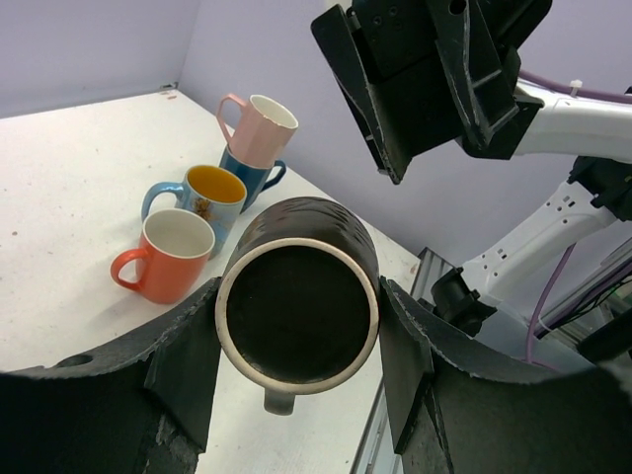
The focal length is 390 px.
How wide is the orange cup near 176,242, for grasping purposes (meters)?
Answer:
around 0.081 m
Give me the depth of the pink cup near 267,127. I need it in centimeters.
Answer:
around 56.4 cm
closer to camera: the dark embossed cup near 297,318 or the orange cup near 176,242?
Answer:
the dark embossed cup
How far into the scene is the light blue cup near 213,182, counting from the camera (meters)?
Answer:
around 0.555 m
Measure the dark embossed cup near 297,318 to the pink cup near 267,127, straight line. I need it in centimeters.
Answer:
around 49.0 cm
